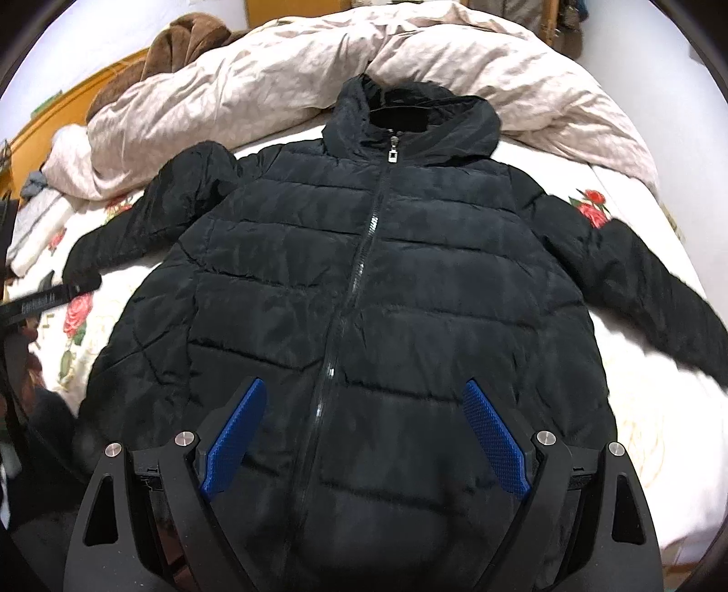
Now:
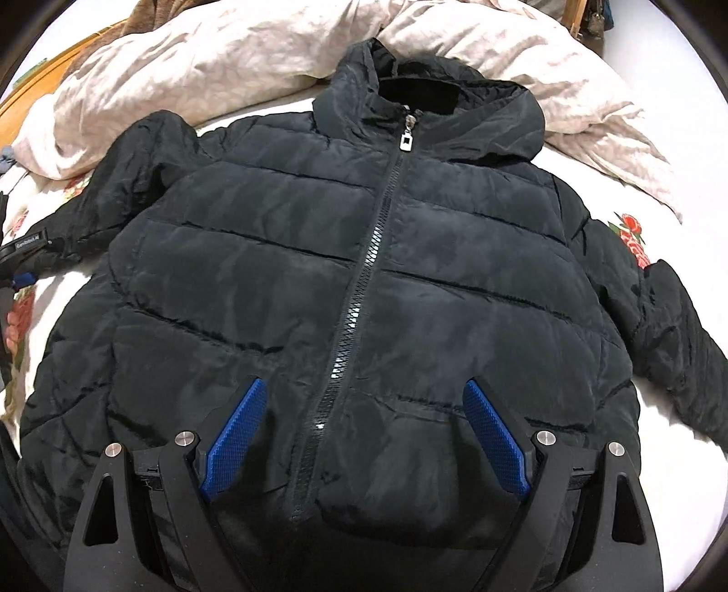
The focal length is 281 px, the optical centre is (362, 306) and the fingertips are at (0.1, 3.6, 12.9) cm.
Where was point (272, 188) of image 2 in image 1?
[302, 195]
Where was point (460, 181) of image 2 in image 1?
[432, 178]
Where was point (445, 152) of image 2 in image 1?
[421, 160]
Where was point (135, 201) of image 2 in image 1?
[198, 206]
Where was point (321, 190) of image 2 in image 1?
[335, 193]
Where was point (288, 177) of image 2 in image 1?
[311, 187]
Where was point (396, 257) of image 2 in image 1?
[388, 229]
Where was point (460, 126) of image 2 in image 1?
[432, 139]
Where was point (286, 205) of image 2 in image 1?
[312, 204]
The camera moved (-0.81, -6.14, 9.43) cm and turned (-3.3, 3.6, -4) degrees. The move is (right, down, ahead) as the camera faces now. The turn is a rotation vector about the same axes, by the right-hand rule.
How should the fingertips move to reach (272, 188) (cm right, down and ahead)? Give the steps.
Same point in image 1: (302, 195)
Lens distortion: too large to triangulate
Depth by eye ≈ 20.5 cm
Right of the camera ≈ -7.3 cm
Down from the camera ≈ -9.5 cm
Offset = (right, down, depth) − fingertips = (-7.3, -9.5, 20.5) − (0.1, 3.6, 12.9) = (-7.4, -13.1, 7.6) cm
Between the fingers? no
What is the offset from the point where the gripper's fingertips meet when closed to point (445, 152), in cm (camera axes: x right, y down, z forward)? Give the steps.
Same point in image 1: (421, 160)
Lens distortion: noticeable, but triangulation still works here
With the camera's turn undone = (421, 160) rotated by (3.3, -3.6, 4) degrees = (415, 145)
Shift in x = 415 − 445 = -30 px
Pixels from centre = 415 − 362 = 53 px
Depth = (focal length × move right − pixels from centre × move ahead) / shift = (281 × (-0.81) − 53 × 9.43) / (-30) = (-227.61 − 499.79) / (-30) = -727.4 / (-30) = 24.2 cm
Right of the camera ≈ 8.3 cm
Down from the camera ≈ -15.4 cm
Offset = (right, down, depth) − fingertips = (8.3, -15.4, 24.2) − (0.1, 3.6, 12.9) = (8.2, -19.0, 11.3) cm
Between the fingers? no
